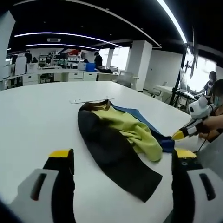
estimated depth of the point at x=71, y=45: 5.06 meters.
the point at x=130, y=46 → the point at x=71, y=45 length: 3.89 meters.
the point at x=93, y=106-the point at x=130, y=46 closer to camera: The point at x=93, y=106.
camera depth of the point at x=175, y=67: 3.72 meters.
